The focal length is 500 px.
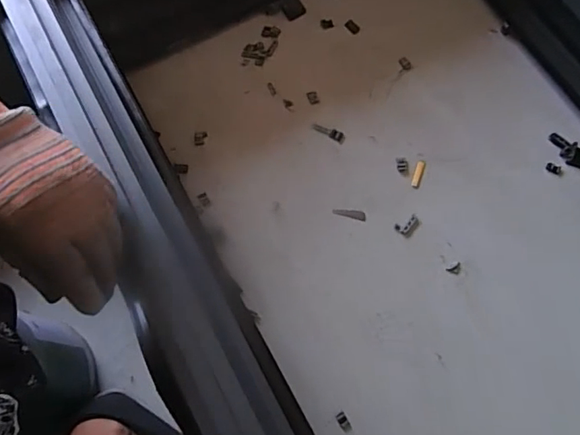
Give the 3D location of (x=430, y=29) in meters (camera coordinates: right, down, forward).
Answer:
(0.197, -0.264, 0.691)

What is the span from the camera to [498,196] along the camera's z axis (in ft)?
2.021

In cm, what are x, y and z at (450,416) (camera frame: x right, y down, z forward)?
(17.7, 21.9, 54.1)

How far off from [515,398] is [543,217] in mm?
218

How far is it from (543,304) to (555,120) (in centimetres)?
24.9

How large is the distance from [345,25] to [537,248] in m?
0.395

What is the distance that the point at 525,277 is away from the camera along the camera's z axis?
0.580 metres

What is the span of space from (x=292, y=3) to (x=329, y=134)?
0.211m

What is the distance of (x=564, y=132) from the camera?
643mm

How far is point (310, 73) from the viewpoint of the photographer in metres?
0.678

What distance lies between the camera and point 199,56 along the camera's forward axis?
68.9 cm

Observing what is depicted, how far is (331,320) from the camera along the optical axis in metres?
0.574

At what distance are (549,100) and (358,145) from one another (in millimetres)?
271

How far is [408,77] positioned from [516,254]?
272 millimetres

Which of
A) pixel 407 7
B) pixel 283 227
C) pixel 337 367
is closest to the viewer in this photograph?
pixel 337 367

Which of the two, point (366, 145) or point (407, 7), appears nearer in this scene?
point (366, 145)

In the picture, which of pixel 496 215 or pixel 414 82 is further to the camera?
pixel 414 82

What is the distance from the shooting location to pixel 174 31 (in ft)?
2.246

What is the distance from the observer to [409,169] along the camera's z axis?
2.066 ft

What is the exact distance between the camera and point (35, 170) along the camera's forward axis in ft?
0.989

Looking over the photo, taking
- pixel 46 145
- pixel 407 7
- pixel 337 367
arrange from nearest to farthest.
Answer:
pixel 46 145, pixel 337 367, pixel 407 7

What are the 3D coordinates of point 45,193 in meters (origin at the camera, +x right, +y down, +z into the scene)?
(-0.144, -0.014, 0.296)

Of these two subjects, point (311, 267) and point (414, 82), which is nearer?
point (311, 267)
